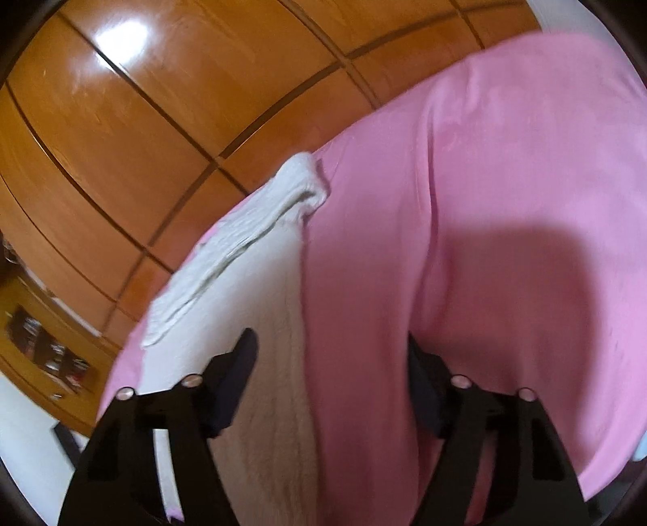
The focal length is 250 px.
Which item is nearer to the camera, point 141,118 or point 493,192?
point 493,192

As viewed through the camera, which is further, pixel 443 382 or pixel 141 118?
pixel 141 118

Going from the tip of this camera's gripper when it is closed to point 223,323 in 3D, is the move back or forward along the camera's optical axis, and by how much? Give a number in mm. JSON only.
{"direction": "forward", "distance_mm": 104}

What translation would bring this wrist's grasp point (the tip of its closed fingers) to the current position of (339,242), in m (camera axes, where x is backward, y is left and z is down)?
(-0.065, -0.013, -0.059)

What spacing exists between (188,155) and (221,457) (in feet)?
2.067

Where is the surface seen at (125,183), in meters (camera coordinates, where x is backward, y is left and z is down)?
(-0.520, 0.567, -0.252)

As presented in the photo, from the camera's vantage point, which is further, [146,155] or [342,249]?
[146,155]

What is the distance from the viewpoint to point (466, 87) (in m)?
0.238

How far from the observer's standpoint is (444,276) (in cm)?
11.7

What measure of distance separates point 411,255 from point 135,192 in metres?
0.747

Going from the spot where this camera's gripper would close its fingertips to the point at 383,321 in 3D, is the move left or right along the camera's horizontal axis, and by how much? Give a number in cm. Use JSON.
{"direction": "right", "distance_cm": 3.0}

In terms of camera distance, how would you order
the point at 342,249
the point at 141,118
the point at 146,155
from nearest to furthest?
the point at 342,249, the point at 141,118, the point at 146,155

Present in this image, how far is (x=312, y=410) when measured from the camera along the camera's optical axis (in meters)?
0.116

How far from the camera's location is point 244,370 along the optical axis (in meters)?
0.100

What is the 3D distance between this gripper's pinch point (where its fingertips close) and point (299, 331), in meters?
0.027

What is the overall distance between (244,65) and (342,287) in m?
0.553

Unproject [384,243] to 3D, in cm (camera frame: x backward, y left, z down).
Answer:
(-15.8, -4.1, -1.8)

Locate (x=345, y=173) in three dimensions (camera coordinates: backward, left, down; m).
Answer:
(-0.287, -0.029, -0.119)

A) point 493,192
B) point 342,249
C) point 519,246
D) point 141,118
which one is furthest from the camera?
point 141,118

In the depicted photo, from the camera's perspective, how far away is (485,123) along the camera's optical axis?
6.91 inches

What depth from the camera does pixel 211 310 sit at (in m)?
0.276

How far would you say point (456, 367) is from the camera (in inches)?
3.48

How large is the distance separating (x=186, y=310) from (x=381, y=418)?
1.196ft

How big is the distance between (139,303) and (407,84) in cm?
116.2

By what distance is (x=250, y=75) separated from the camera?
41.0 centimetres

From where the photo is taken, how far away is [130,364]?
49.3 cm

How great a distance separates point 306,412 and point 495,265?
0.403ft
